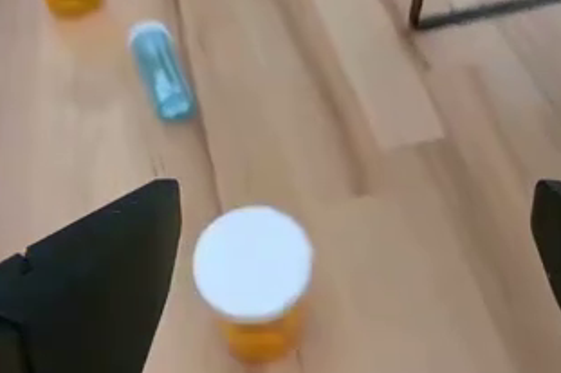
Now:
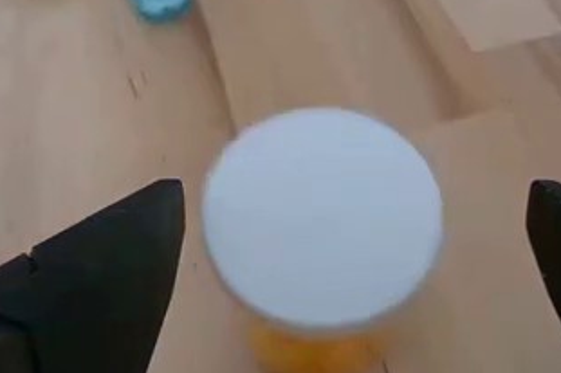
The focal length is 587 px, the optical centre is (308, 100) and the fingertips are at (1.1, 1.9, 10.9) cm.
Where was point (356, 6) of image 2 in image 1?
[305, 112]
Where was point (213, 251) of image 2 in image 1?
[199, 281]
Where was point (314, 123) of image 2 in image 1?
[255, 216]
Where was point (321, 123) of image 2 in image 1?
[258, 217]
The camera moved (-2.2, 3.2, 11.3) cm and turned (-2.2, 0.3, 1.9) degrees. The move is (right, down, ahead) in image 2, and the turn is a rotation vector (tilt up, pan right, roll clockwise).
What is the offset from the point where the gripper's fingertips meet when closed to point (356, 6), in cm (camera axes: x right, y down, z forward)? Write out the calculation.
Same point in image 1: (305, 112)
Lens distortion: small
With the camera's turn undone = (305, 112) rotated by (2.2, -0.3, -1.9) degrees = (302, 90)
Parallax in y = 90 − 6 = 84 px
Pixels from centre = 90 − 100 = -10 px
Depth = (focal length × move down − pixels from centre × move ahead) ÷ parallax = (587 × 3.2 − (-10) × 11.3) ÷ 84 = (1878.4 − (-113)) ÷ 84 = 1991.4 ÷ 84 = 23.7 cm
Right of the camera = (x − centre x) × depth ÷ focal length = (356 − 308) × 23.7 ÷ 587 = 1.9 cm
Down from the camera = (y − centre y) × depth ÷ focal length = (6 − 100) × 23.7 ÷ 587 = -3.8 cm
From the fingertips = (right, down, depth) − fingertips = (1.9, -3.8, 23.7) − (1.1, 1.9, 10.9) = (0.8, -5.7, 12.8) cm
Would the fingertips close on that exact spot? no
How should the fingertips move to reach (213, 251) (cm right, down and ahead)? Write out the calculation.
Same point in image 1: (199, 281)
Lens distortion: small
With the camera's turn undone = (199, 281) rotated by (2.2, -0.3, -1.9) degrees = (203, 260)
Parallax in x = 203 − 213 = -10 px
Pixels from centre = 203 − 308 = -105 px
Depth = (focal length × move right − pixels from centre × move ahead) ÷ parallax = (587 × (-2.2) − (-105) × 11.3) ÷ (-10) = (-1291.4 − (-1186.5)) ÷ (-10) = -104.9 ÷ (-10) = 10.5 cm
Right of the camera = (x − centre x) × depth ÷ focal length = (213 − 308) × 10.5 ÷ 587 = -1.7 cm
Down from the camera = (y − centre y) × depth ÷ focal length = (251 − 100) × 10.5 ÷ 587 = 2.7 cm
From the fingertips = (right, down, depth) − fingertips = (-1.7, 2.7, 10.5) − (1.1, 1.9, 10.9) = (-2.8, 0.8, -0.4) cm
Would the fingertips close on that exact spot? maybe
